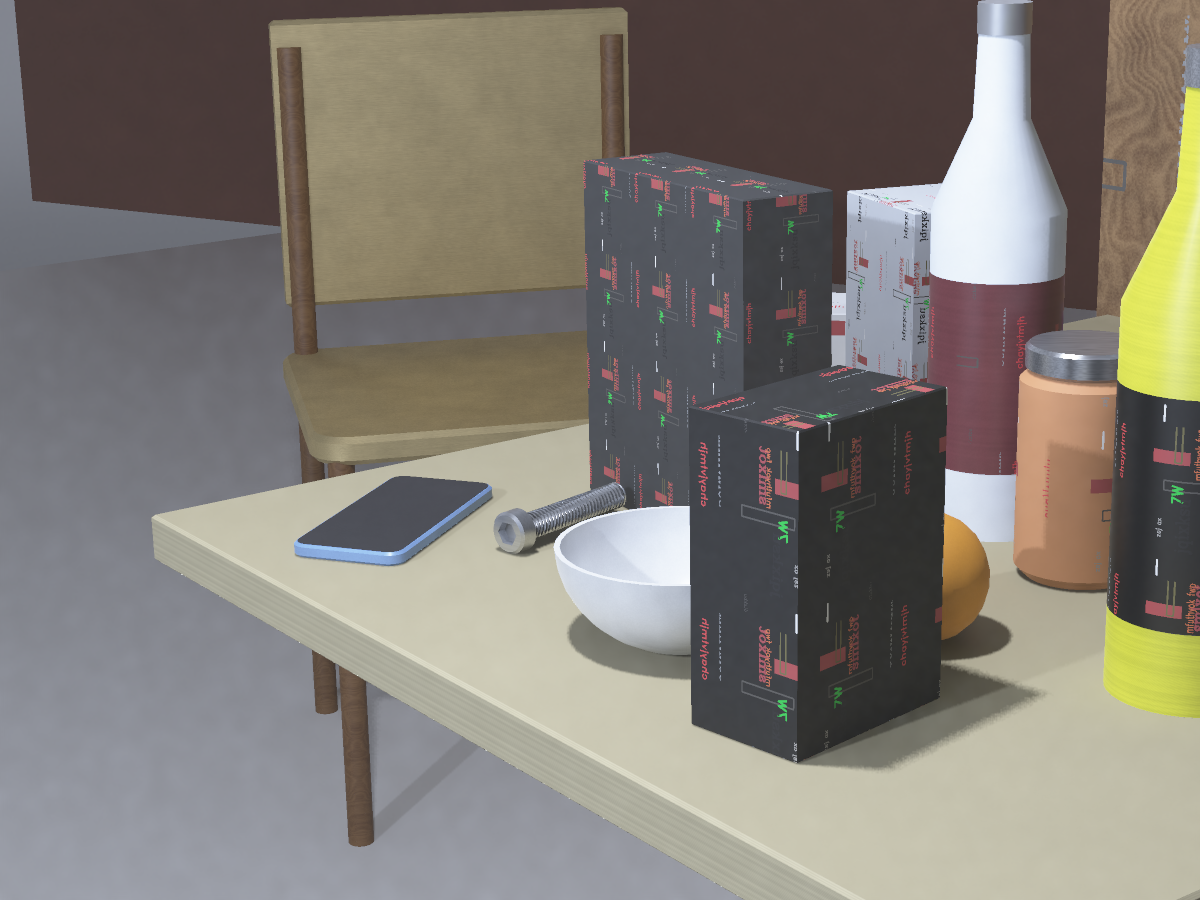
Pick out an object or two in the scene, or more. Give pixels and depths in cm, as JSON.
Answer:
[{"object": "jar", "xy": [1066, 458], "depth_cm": 115.4}, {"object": "phone", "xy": [393, 521], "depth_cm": 129.0}]

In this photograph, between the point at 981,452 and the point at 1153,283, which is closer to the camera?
the point at 1153,283

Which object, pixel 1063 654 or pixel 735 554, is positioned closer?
pixel 735 554

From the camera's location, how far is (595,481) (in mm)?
1362

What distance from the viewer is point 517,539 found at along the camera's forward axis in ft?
4.08

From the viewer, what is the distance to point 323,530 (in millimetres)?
1276

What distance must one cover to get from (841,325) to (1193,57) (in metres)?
0.59

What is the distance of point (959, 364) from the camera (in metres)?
1.24

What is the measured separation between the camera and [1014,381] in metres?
1.23

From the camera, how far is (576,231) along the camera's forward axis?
265.6 centimetres

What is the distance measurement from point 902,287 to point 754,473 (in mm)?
417

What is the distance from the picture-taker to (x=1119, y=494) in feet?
3.32

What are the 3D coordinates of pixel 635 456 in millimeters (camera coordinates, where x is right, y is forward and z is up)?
(21, 1312, -4)

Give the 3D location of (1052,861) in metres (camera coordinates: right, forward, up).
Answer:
(0.180, 0.874, -0.164)

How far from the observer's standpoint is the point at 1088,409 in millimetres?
1144

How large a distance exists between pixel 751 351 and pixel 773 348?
0.01 m

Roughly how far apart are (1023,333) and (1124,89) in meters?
0.61

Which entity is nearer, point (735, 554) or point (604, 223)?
point (735, 554)
